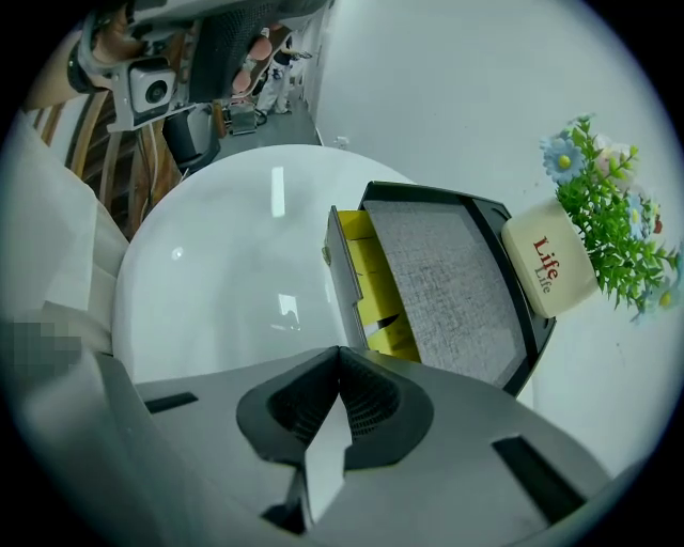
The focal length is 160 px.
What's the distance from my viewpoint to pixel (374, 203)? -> Pixel (374, 203) sits about 137mm away.
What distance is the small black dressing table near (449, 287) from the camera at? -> About 116mm.
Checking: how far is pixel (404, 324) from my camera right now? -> Roughly 148mm from the viewpoint.
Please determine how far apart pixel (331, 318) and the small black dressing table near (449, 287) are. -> Looks like 107mm.
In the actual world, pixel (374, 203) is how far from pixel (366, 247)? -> Straight line: 55mm.
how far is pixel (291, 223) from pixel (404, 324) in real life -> About 168mm.
